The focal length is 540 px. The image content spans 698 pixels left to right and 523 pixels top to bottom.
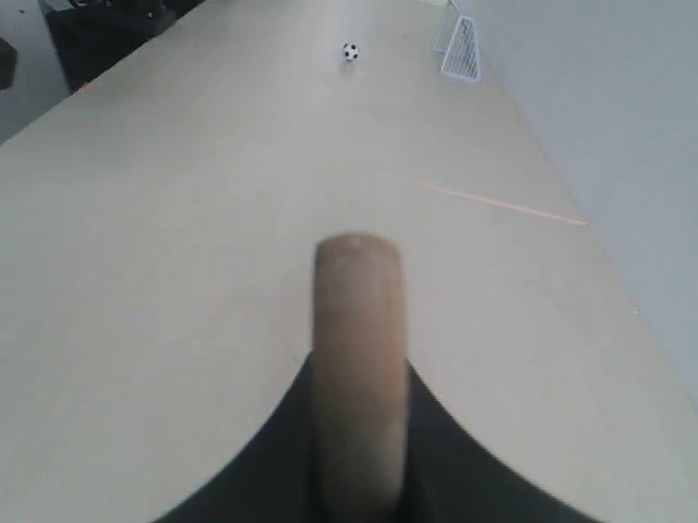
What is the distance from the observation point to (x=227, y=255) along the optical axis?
0.504m

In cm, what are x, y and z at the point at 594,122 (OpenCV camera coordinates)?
(35.7, -17.0, 78.2)

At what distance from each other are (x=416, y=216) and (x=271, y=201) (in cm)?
17.8

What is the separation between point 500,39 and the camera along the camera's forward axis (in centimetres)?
132.7

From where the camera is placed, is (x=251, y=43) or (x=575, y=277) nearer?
(x=575, y=277)

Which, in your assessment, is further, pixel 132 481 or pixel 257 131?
pixel 257 131

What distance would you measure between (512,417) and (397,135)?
524 millimetres

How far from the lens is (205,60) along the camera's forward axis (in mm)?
910

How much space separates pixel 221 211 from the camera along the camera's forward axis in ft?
1.834

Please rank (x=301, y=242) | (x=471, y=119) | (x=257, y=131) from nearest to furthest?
(x=301, y=242)
(x=257, y=131)
(x=471, y=119)

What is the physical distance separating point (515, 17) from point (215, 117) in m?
0.841

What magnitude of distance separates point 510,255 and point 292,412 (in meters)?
0.582

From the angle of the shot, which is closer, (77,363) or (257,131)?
(77,363)

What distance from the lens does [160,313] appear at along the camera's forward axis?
1.395ft

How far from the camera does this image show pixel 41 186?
521 mm

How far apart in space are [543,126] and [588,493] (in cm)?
70.4

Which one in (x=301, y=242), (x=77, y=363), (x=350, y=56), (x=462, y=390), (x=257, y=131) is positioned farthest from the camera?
(x=350, y=56)

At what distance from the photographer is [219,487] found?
0.070 m

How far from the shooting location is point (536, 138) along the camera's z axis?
0.974 meters

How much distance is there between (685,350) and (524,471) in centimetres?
23.3

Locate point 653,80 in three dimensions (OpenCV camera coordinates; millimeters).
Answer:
(375, -196, 664)

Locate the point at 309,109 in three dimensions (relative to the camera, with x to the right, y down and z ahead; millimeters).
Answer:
(-60, -206, 847)

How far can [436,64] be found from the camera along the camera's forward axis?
1.263 m
